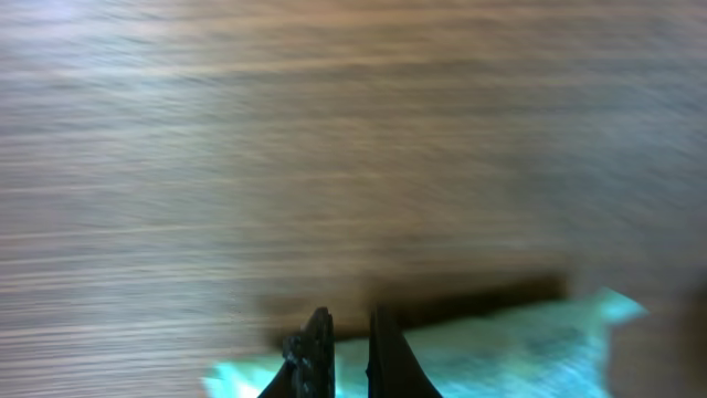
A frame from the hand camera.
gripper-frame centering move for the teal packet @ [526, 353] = right: 2.4 in; down: 1.2 in
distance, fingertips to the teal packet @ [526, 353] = 2.7 in
